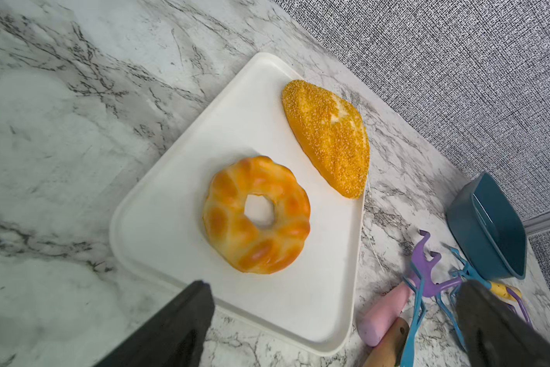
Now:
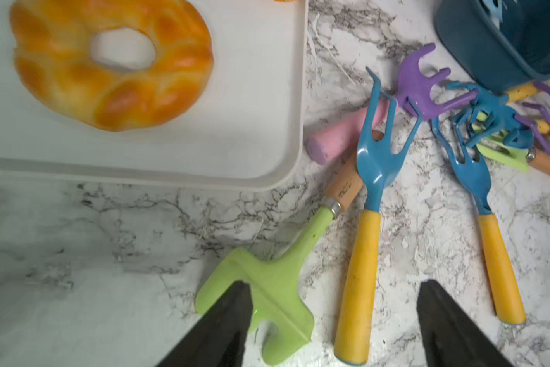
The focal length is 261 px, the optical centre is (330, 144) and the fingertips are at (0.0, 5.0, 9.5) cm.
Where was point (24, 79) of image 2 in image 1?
[208, 221]
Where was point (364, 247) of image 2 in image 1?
out of view
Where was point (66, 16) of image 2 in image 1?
[246, 186]
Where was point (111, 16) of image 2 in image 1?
[263, 189]
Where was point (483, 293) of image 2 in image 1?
out of view
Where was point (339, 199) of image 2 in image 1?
out of view
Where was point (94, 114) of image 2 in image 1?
[241, 257]
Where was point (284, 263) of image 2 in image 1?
out of view
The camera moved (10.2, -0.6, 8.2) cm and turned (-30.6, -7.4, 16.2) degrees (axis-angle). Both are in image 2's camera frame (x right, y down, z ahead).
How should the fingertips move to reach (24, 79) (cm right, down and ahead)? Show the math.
Same point in image 1: (208, 221)
Lens distortion: small
Without the rotation = (208, 221) rotated by (30.6, 7.4, -16.2) degrees = (256, 104)
Parallax in x = 256 - 24 = 232 px
Pixels from centre = 256 - 330 = -74 px
Depth = (focal length * move right - pixels from centre * move ahead) / parallax = (261 * 10.2 - (-74) * 8.2) / 232 = (2662.2 - (-606.8)) / 232 = 3269 / 232 = 14.1 cm
Right of the camera ≈ -16.6 cm
Down from the camera ≈ -3.3 cm
From the fingertips = (right, down, depth) - fingertips = (-16.6, -3.3, 14.1) - (0.0, 5.0, 9.5) = (-16.6, -8.3, 4.6) cm
Is that point where the fingertips would close? no
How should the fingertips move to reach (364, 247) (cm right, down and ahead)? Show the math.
Same point in image 1: out of view, so can't triangulate
Estimated depth ≈ 19.8 cm
Right of the camera ≈ 2.5 cm
Down from the camera ≈ 7.3 cm
From the fingertips = (right, down, depth) - fingertips = (2.5, 7.3, 19.8) - (0.0, 5.0, 9.5) = (2.5, 2.3, 10.3) cm
Is that point where the fingertips would close? no
